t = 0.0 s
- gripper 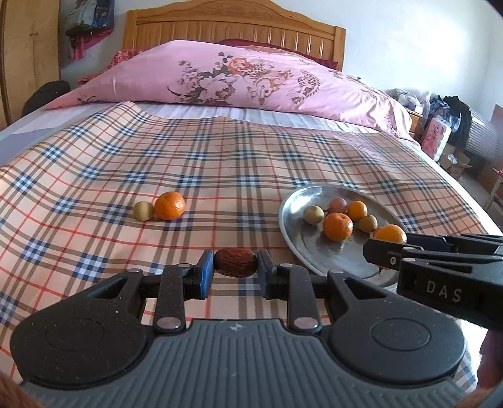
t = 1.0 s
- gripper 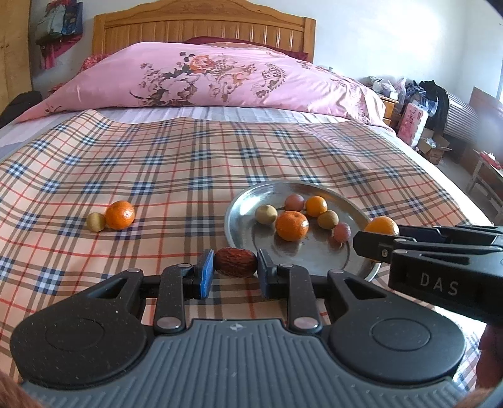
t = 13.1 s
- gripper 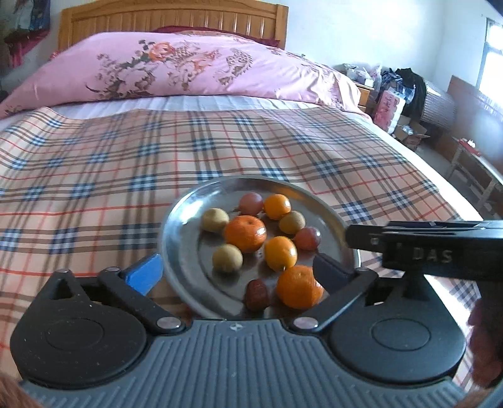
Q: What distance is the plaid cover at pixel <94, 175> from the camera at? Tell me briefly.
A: Around 331 millimeters.
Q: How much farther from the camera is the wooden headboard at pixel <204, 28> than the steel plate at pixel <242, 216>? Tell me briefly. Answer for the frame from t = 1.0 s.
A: Around 1243 millimeters, I think.
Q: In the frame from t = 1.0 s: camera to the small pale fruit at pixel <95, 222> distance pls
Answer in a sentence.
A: The small pale fruit at pixel <95, 222> sits about 279 millimeters away.
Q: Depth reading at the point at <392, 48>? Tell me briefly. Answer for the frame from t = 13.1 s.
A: Estimated at 1890 millimeters.
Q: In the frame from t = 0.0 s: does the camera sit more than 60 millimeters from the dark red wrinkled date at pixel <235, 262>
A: Yep.
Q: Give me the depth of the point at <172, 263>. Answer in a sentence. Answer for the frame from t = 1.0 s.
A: It's 262 millimeters away.
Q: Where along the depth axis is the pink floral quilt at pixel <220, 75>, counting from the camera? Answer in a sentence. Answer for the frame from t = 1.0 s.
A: It's roughly 778 millimeters from the lens.
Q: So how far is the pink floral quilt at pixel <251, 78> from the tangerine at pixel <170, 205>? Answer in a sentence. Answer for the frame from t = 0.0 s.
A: They're about 681 millimeters apart.
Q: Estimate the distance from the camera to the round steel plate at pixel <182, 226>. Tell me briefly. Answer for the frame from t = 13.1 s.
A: Estimated at 252 millimeters.
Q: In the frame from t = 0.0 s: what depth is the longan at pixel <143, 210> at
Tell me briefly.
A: 302 millimeters from the camera.
